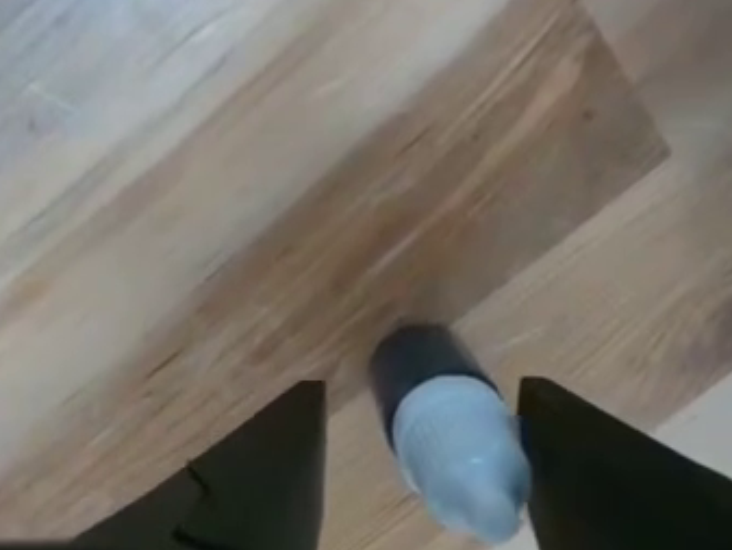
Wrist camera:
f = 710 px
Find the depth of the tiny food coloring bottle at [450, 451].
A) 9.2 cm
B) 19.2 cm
A
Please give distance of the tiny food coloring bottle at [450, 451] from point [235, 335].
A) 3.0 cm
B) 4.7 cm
B
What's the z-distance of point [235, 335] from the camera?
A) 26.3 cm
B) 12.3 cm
B
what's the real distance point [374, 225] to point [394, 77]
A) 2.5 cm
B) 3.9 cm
A
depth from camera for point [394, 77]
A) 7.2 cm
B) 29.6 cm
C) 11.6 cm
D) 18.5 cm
C
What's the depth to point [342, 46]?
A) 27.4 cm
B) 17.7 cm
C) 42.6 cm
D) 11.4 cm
D
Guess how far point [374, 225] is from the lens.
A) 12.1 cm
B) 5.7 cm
A
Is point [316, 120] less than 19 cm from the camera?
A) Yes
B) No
A
